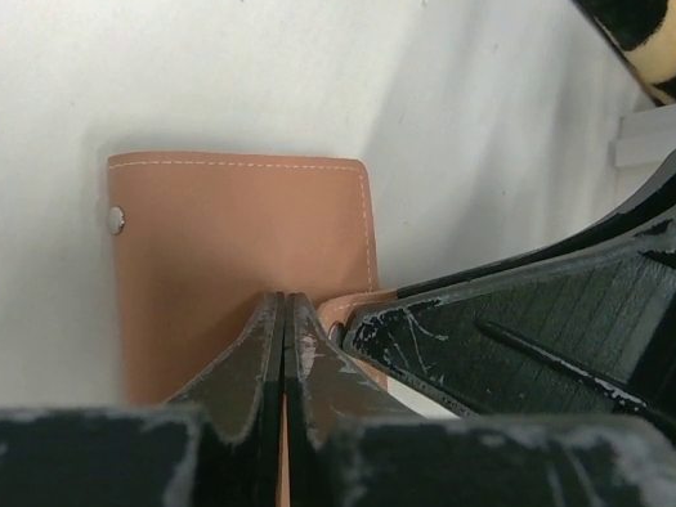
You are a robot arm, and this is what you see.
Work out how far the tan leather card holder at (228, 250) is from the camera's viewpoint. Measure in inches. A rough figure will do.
6 inches
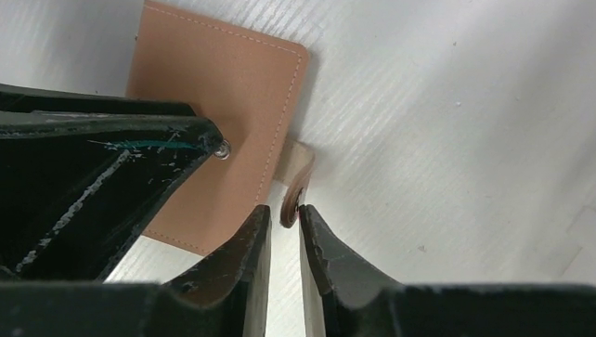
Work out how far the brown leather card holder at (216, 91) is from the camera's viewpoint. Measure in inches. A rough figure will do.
7 inches
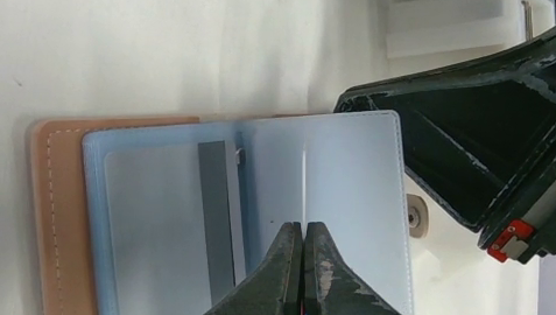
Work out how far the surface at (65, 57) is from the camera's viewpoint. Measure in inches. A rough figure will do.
6 inches
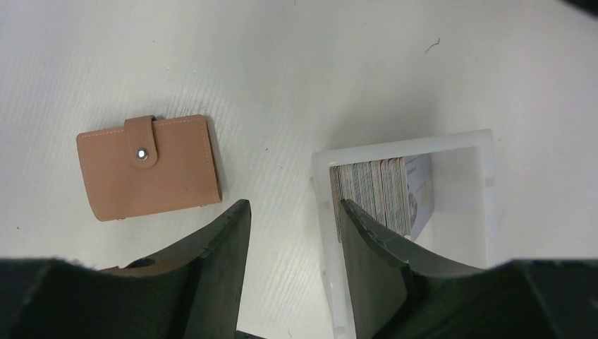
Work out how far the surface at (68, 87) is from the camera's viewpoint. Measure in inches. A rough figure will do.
10 inches
